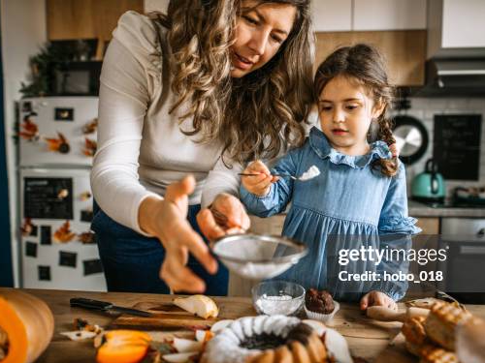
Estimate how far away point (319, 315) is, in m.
0.93
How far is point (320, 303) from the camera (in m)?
0.93
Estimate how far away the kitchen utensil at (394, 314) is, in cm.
93.7
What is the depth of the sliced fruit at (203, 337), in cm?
79.4
